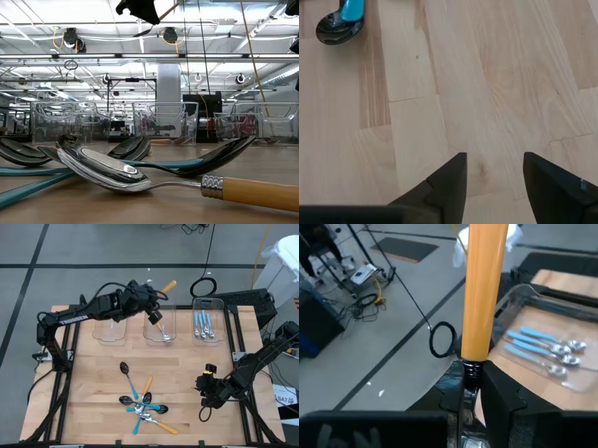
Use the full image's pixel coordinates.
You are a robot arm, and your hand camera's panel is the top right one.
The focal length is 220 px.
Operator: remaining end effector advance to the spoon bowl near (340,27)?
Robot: 11.9 cm
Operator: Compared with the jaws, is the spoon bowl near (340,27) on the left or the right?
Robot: Left
